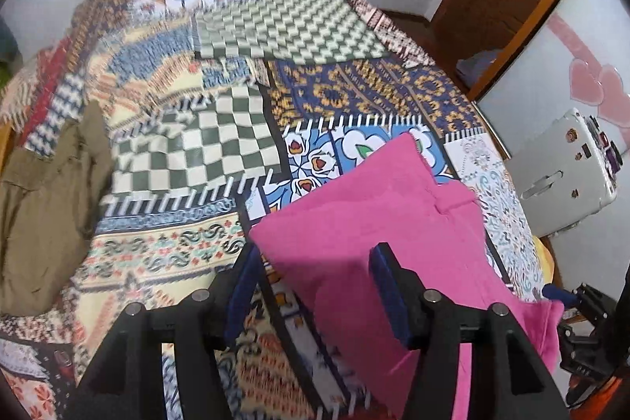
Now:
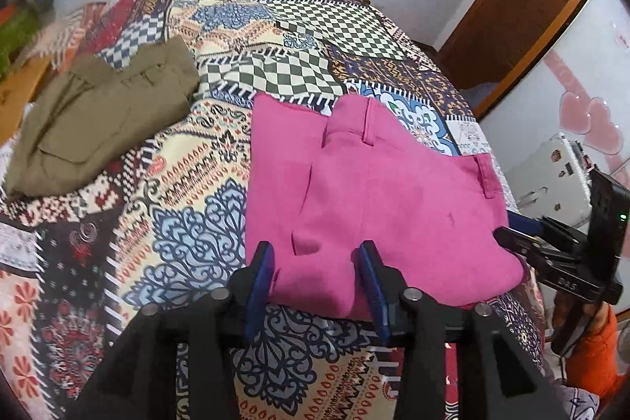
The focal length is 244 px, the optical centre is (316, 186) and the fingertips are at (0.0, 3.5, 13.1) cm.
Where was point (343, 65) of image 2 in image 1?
[289, 95]
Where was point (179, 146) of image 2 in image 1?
[88, 307]
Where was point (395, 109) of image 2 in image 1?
[366, 153]
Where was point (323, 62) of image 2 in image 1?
[255, 103]
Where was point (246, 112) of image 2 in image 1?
[146, 236]
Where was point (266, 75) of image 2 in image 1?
[169, 159]
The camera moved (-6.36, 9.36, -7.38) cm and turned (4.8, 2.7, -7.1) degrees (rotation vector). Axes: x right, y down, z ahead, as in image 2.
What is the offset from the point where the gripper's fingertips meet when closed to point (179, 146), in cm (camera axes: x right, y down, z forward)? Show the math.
Match in image 1: (88, 307)
Lens distortion: too large to triangulate
Estimated depth ~ 14.8 cm
Right of the camera ~ -9.5 cm
Down from the camera ~ -2.8 cm
From the fingertips = (right, down, depth) - fingertips = (-9.5, -2.8, 14.8) - (0.0, 3.5, 13.1) = (-9.5, -6.3, 1.7) cm
Between the fingers? no
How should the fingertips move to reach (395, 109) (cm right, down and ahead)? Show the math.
Match in image 1: (366, 153)
Lens distortion: too large to triangulate
Estimated depth ~ 29.0 cm
Right of the camera ~ 10.0 cm
Down from the camera ~ -10.0 cm
From the fingertips = (right, down, depth) - fingertips = (10.0, -10.0, 29.0) - (0.0, 3.5, 13.1) = (10.0, -13.5, 15.9) cm
Between the fingers? no
